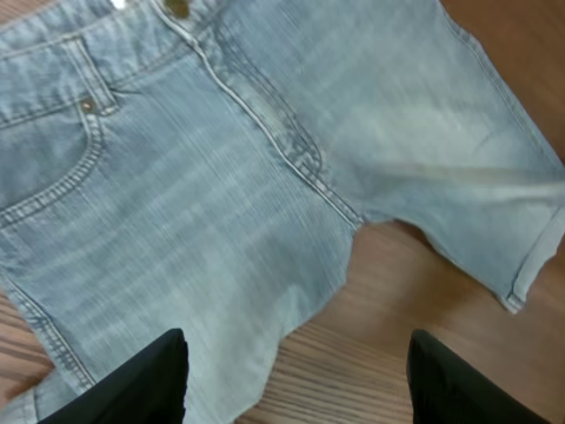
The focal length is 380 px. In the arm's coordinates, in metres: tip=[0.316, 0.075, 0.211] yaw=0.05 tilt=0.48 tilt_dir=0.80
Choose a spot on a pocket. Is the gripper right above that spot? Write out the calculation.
Pocket: at (2, 172)
Spot straight below the gripper: (197, 218)
Offset right in the image: about -0.127 m
Offset up in the image: about 0.036 m
Image right, in the arm's axes = (cos(yaw), sin(yaw)) = (cos(0.05), sin(0.05)) = (0.999, 0.050)
Image up, in the arm's axes = (-sin(yaw), cos(yaw)) = (-0.050, 0.999)
Move = offset right * image right + offset up * image up = -0.127 * (0.999, 0.050) + 0.036 * (-0.050, 0.999) = (-0.129, 0.030) m
New position = tip + move = (0.316, 0.075) + (-0.129, 0.030) = (0.187, 0.105) m
Distance to move = sqrt((-0.129)^2 + 0.030^2) = 0.132 m
Lined up (within 0.02 m)? 0.132 >= 0.02, so no
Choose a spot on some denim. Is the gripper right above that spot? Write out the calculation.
Denim: at (167, 153)
Spot straight below the gripper: (197, 218)
Offset right in the image: about -0.021 m
Offset up in the image: about 0.051 m
Image right, in the arm's axes = (cos(yaw), sin(yaw)) = (cos(0.05), sin(0.05)) = (0.999, 0.050)
Image up, in the arm's axes = (-sin(yaw), cos(yaw)) = (-0.050, 0.999)
Move = offset right * image right + offset up * image up = -0.021 * (0.999, 0.050) + 0.051 * (-0.050, 0.999) = (-0.024, 0.050) m
New position = tip + move = (0.316, 0.075) + (-0.024, 0.050) = (0.292, 0.125) m
Distance to move = sqrt((-0.024)^2 + 0.050^2) = 0.055 m
Lined up (within 0.02 m)? 0.055 >= 0.02, so no
